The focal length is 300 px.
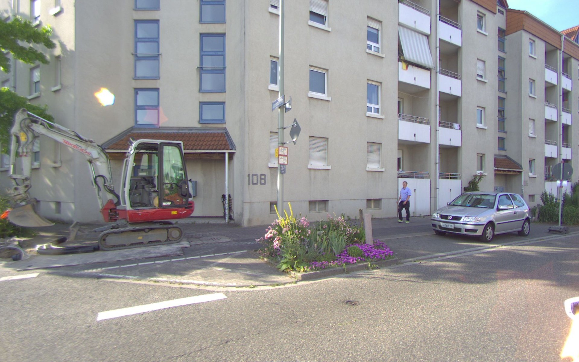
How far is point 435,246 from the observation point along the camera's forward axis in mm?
7641

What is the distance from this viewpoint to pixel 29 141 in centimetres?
654

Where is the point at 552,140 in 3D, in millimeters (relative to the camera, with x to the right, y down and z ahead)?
(20919, -3301, 23774)

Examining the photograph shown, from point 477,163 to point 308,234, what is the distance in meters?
16.5

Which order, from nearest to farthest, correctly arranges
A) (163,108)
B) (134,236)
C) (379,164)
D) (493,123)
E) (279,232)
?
(279,232) < (134,236) < (163,108) < (379,164) < (493,123)

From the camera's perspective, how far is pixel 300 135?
11731 mm

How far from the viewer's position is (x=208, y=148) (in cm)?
1130

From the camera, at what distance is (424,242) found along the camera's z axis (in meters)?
8.08

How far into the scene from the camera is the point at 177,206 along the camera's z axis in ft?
24.6

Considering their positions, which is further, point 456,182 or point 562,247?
point 456,182

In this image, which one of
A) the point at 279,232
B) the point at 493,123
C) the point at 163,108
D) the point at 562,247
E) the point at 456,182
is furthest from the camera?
the point at 493,123

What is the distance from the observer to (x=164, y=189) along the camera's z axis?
7.39m

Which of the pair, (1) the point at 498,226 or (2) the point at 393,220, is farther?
(2) the point at 393,220

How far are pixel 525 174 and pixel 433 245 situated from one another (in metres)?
19.1

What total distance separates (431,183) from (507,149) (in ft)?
31.7

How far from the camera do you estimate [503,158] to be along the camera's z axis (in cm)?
2093

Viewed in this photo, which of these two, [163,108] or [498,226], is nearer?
[498,226]

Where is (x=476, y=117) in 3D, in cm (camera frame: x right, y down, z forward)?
(1172, -401, 1889)

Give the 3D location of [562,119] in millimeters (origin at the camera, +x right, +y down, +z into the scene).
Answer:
(22423, -5085, 24585)

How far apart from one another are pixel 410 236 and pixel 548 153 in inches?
869

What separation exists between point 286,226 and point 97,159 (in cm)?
495

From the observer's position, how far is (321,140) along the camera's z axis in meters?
12.4

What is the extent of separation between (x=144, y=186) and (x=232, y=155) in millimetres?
4025
